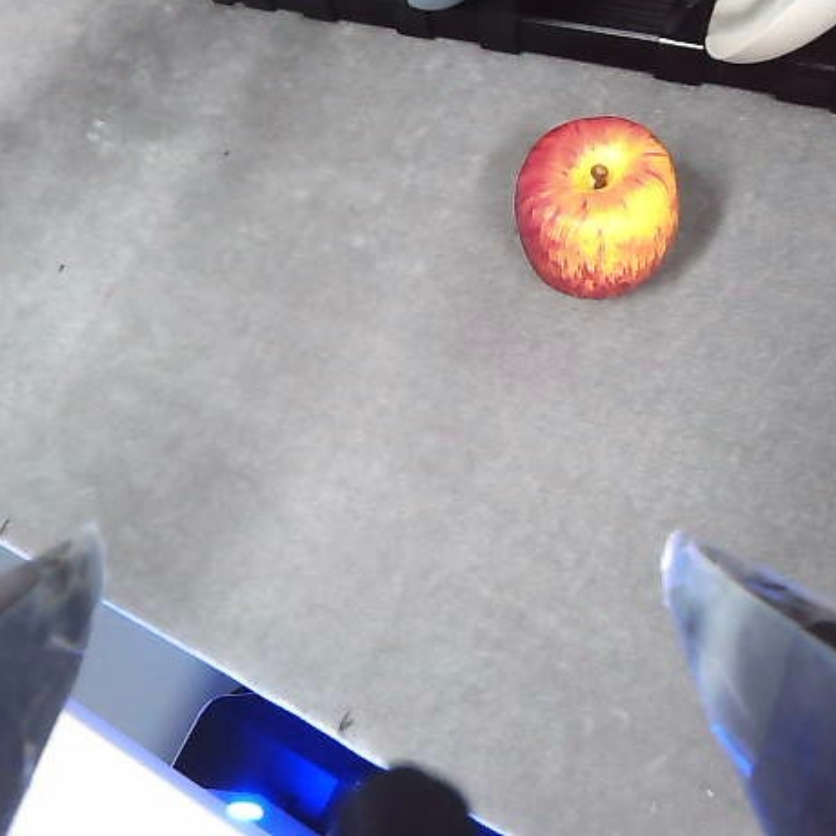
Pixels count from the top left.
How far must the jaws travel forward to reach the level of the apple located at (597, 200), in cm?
I'd say 22.9 cm.
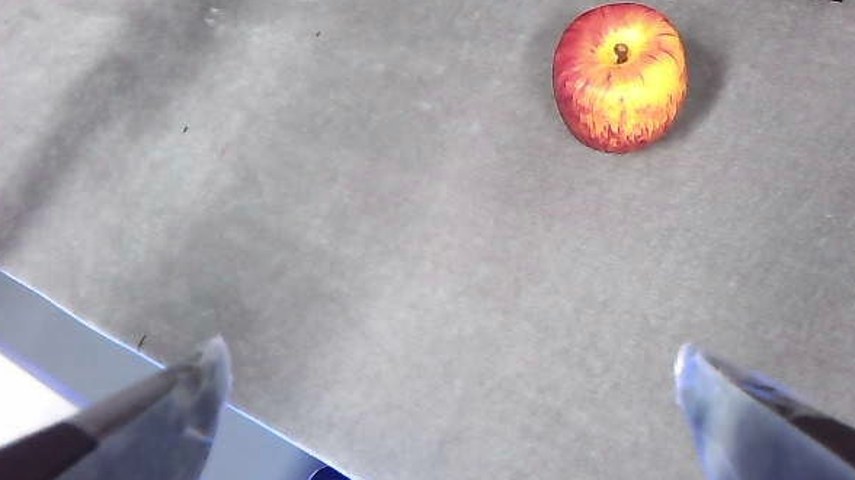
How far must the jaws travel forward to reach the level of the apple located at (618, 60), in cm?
I'd say 23.3 cm.
